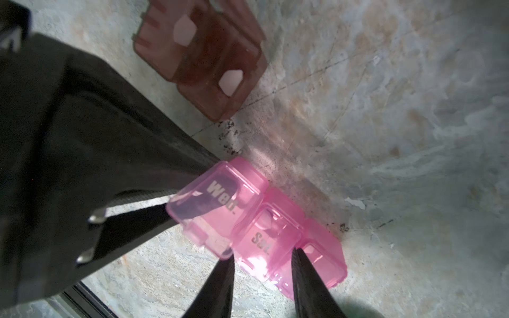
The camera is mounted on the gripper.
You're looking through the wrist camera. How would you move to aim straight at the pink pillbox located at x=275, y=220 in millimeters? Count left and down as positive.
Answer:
-9, -19
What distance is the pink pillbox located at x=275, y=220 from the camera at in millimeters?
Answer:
93
